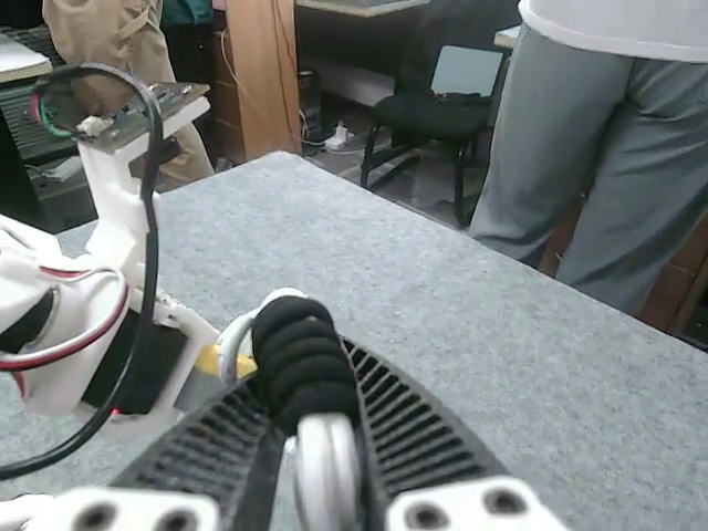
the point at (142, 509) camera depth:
7.3 centimeters
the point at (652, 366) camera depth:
49.1 centimeters
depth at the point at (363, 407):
10.4 centimeters
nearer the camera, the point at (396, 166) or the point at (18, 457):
the point at (18, 457)
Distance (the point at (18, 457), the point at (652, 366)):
56.8 centimeters
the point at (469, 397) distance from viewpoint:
45.5 centimeters
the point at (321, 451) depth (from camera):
9.8 centimeters
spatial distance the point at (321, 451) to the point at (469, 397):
38.6 centimeters
